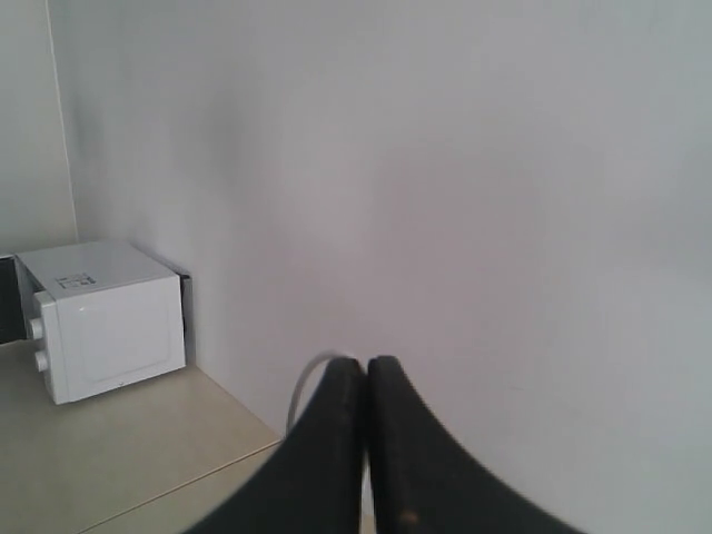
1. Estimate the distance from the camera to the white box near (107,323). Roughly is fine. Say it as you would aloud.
one thousand two hundred fifty-six millimetres
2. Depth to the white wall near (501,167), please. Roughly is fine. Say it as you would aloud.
six hundred five millimetres
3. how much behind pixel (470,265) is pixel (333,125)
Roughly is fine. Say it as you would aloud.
one hundred forty-eight millimetres
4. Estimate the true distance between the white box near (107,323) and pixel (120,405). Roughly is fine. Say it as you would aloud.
one hundred eighty-eight millimetres
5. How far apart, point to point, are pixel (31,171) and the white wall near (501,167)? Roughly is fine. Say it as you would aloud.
one thousand seven hundred sixty-seven millimetres
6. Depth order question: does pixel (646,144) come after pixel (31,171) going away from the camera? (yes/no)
no
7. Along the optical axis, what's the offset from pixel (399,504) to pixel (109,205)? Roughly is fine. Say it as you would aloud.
one thousand six hundred thirty-five millimetres
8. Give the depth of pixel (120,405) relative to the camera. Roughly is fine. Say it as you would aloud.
one thousand two hundred forty-seven millimetres
